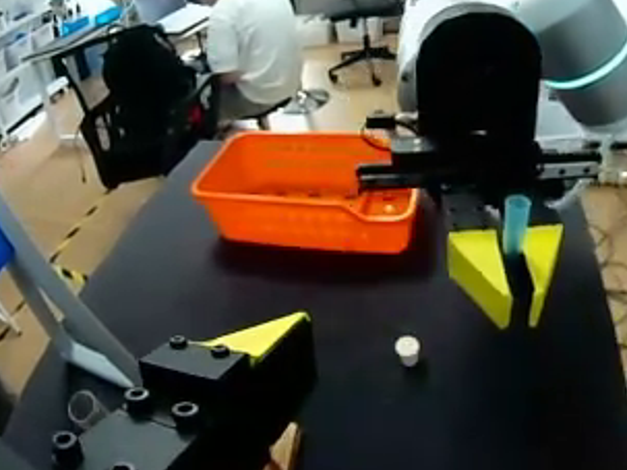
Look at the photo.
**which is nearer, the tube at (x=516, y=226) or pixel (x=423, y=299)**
the tube at (x=516, y=226)

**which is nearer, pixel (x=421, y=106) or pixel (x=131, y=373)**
pixel (x=421, y=106)

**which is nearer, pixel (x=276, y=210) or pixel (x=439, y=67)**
pixel (x=439, y=67)

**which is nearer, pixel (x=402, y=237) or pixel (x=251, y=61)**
pixel (x=402, y=237)

